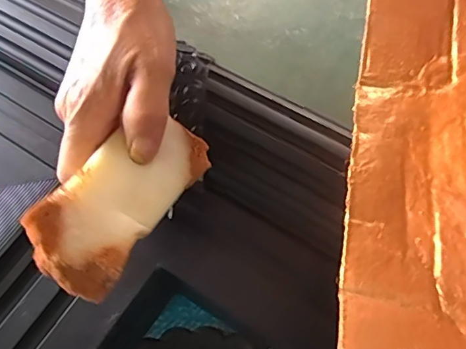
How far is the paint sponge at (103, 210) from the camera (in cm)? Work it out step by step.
Edges: (174, 120), (48, 277)
Actual size: about 10.1 cm
Apparent size = sqrt((174 - 48)^2 + (277 - 120)^2) = 201 px
Focal length: about 470 px
Depth = focal length * actual size / apparent size = 470 * 10.1 / 201 = 23.6 cm
